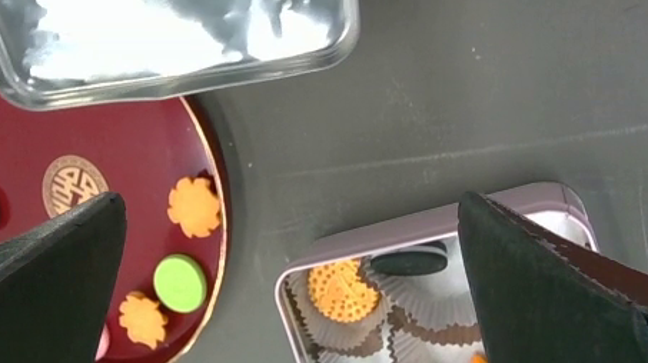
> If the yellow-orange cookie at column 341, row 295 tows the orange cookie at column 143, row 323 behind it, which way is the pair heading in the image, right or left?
Right.
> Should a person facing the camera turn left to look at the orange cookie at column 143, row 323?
No.
